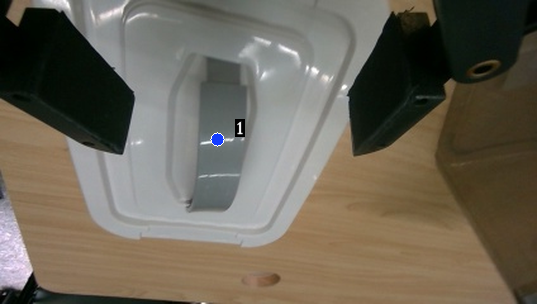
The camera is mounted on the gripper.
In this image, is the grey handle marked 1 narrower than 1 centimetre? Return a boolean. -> False
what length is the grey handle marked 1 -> About 9.1 centimetres.
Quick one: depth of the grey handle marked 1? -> About 14.4 centimetres.
